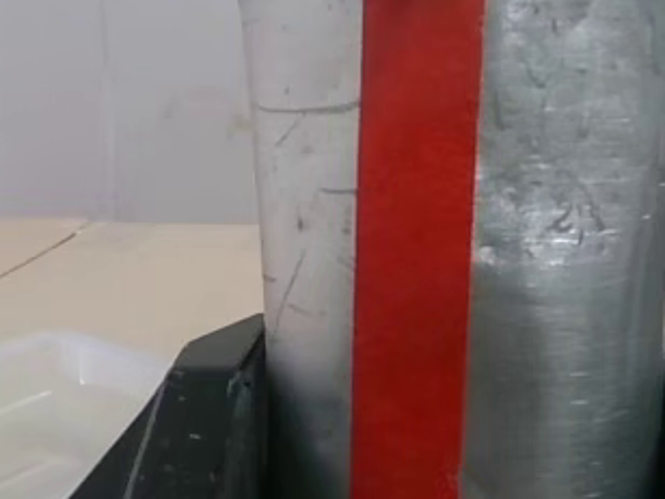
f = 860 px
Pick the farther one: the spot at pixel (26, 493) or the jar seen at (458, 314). The spot at pixel (26, 493).
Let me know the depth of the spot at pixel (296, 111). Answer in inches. Approx. 2.9 inches.
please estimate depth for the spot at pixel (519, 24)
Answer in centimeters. Approx. 6.6 centimeters.
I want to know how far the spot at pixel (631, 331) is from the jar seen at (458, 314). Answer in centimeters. Approx. 1.6 centimeters.
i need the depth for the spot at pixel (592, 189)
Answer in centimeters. Approx. 6.9 centimeters.
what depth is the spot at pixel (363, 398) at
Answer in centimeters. Approx. 7.1 centimeters.
